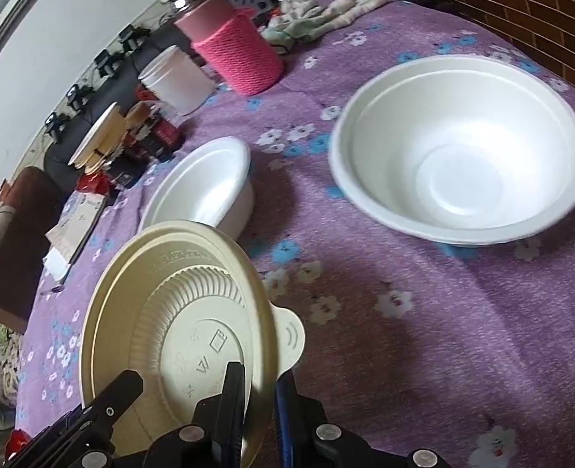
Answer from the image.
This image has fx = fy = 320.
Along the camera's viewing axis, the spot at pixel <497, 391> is 117 mm out.
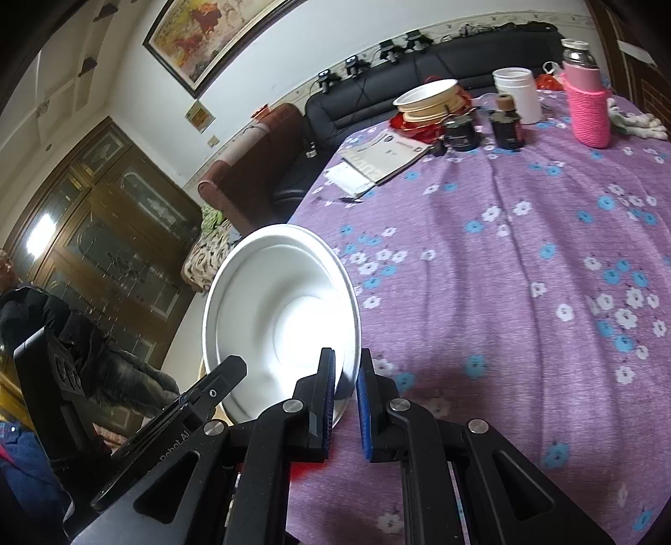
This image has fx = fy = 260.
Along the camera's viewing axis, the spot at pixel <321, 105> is 1353 mm out.
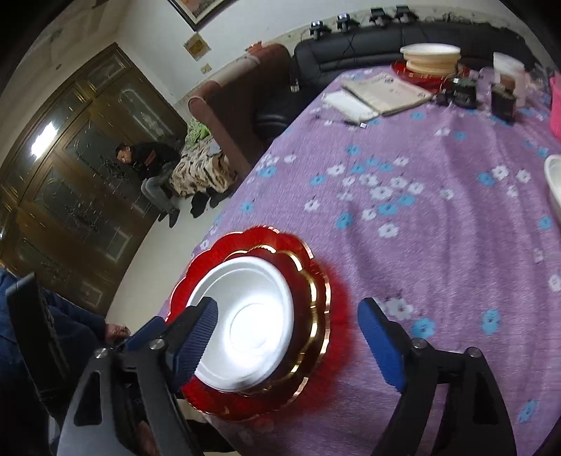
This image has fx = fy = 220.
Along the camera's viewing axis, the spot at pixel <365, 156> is 288 mm out.
